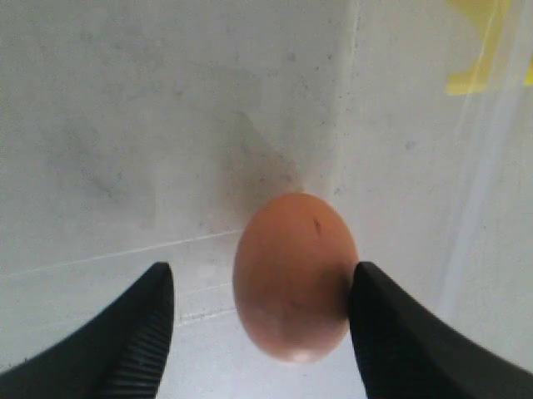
* **fingertips to the brown egg:** 0.6in
